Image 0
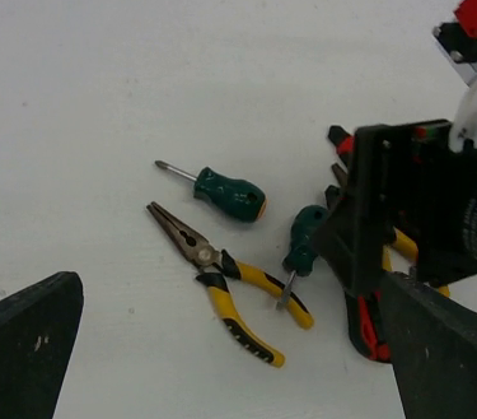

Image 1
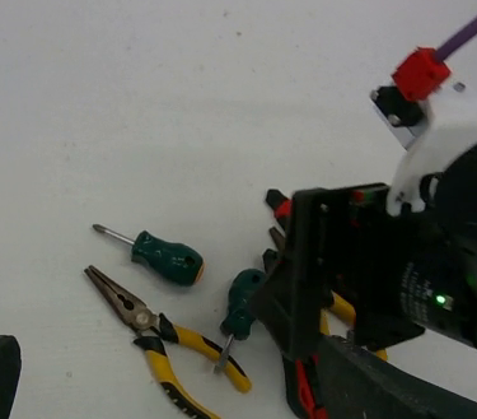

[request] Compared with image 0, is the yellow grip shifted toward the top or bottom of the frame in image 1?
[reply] bottom
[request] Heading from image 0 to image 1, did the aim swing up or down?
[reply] up
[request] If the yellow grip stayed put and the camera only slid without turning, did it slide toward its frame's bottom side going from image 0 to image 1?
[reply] no
